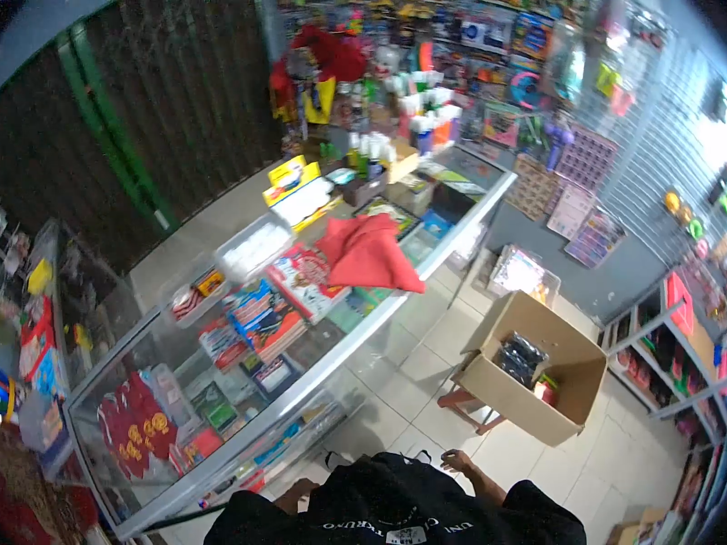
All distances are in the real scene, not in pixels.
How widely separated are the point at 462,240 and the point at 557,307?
0.835m

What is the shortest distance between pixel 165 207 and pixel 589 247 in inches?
125.89

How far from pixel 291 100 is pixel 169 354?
205.0cm

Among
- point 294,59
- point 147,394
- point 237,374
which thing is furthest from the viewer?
point 294,59

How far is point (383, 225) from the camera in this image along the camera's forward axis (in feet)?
1.953

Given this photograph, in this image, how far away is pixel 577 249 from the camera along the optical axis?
1.337m

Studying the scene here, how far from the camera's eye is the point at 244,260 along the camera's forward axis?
56.5 centimetres

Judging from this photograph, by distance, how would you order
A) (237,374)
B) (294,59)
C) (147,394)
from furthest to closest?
(294,59), (237,374), (147,394)

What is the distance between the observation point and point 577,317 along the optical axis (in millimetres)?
1489

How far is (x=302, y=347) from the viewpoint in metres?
0.897

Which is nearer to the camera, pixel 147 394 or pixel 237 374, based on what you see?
pixel 147 394

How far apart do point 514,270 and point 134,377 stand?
6.547 ft

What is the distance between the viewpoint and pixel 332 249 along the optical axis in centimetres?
61.5

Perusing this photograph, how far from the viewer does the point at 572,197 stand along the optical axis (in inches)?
46.21

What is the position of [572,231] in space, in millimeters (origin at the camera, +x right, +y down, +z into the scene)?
(1229, -245, 1292)

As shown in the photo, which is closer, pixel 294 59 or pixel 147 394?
pixel 147 394

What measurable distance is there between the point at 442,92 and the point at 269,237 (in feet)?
2.146

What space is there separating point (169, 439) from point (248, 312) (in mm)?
405

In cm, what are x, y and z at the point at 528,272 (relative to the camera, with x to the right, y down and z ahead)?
(109.7, -0.4, 162.5)

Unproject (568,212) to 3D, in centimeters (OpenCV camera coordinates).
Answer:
(115.4, -34.2, 123.7)

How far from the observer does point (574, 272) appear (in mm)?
1449

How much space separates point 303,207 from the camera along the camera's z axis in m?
0.625
